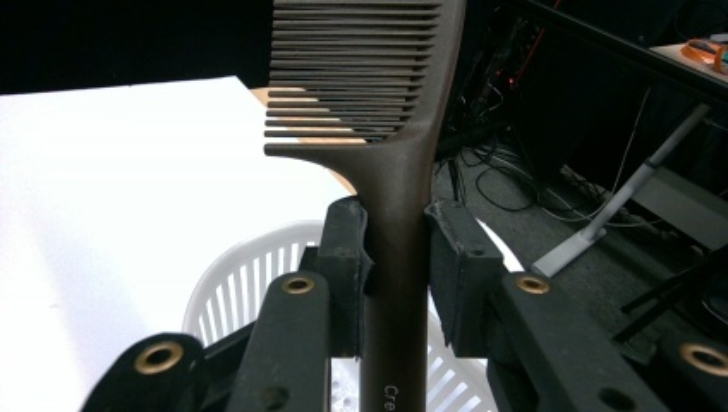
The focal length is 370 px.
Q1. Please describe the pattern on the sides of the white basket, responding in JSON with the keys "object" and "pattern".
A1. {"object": "white basket", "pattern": "rows of narrow slots"}

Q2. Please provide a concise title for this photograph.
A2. Robotic Gripper at Work Above a White Basket.

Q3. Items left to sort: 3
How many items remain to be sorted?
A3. There are 3 items left to sort.

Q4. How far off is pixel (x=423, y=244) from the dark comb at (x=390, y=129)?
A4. 2.8 cm.

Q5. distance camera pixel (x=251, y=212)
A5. 30.5 cm.

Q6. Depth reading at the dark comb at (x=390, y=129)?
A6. 8.1 cm.

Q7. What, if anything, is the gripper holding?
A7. The gripper is holding a dark comb by its handle.

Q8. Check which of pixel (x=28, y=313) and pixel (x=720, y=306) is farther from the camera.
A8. Pixel (x=720, y=306).

